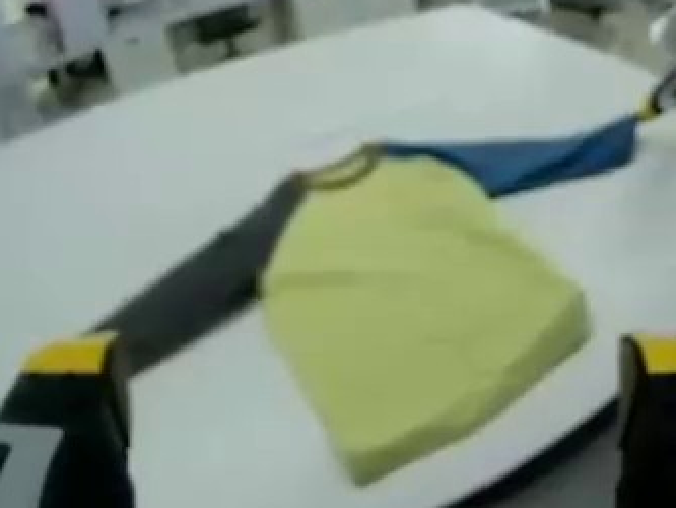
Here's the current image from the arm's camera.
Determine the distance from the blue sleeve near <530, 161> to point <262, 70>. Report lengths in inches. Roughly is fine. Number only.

29

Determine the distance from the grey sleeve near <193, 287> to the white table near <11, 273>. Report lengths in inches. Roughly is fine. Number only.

15

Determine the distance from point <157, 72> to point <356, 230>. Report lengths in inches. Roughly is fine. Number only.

87

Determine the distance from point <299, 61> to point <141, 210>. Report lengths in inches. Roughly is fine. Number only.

24

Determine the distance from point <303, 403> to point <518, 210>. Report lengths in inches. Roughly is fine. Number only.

13

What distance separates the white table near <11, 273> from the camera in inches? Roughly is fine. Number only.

22

